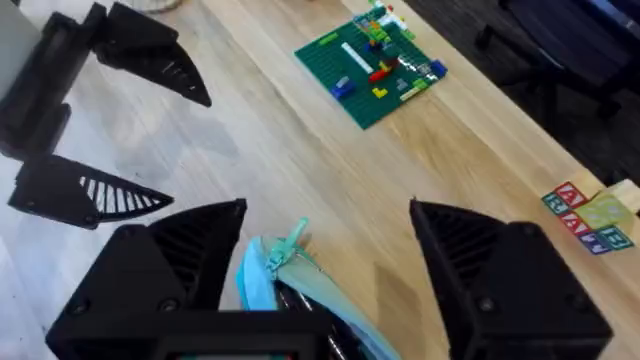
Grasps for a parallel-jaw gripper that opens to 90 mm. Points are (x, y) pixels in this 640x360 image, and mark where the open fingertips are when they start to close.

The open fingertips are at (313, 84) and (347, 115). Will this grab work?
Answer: No

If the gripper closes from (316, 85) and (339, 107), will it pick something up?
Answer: No

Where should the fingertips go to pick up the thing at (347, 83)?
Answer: [[333, 79], [352, 100]]

